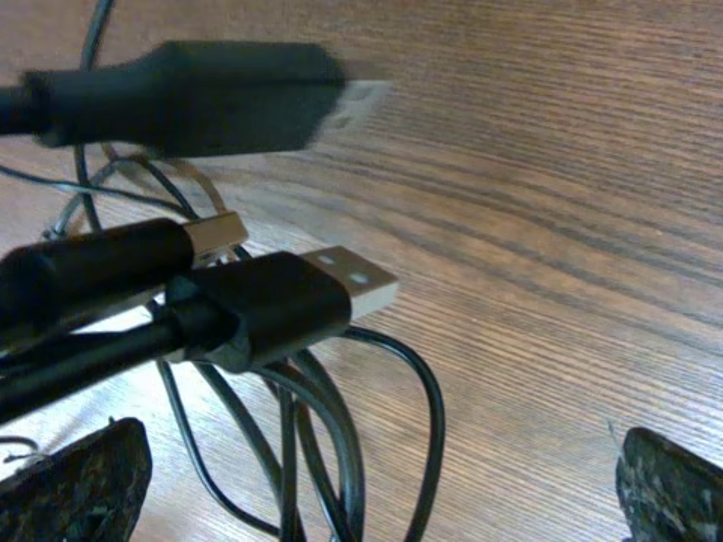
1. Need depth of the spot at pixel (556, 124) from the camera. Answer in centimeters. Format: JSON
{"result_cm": 14.6}
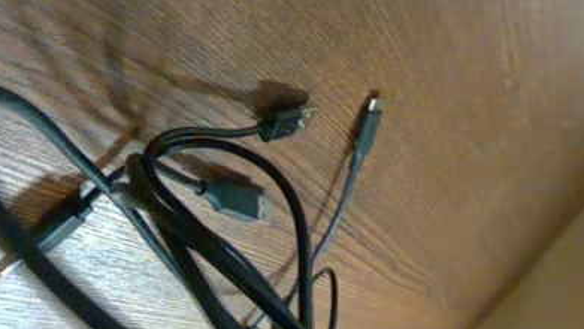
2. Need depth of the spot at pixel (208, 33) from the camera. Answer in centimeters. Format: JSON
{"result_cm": 16.8}
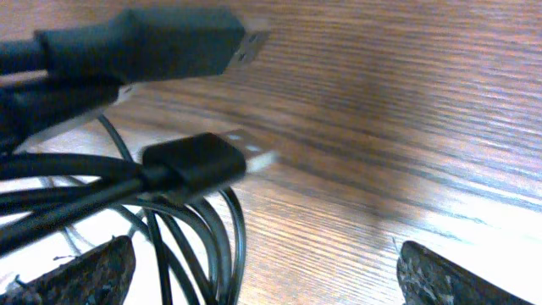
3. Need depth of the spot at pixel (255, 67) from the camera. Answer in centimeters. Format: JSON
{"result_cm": 11.7}
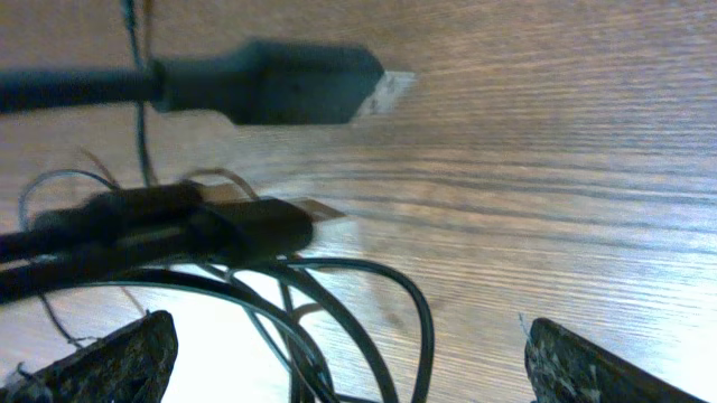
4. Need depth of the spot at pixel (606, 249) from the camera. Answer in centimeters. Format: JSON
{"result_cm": 14.5}
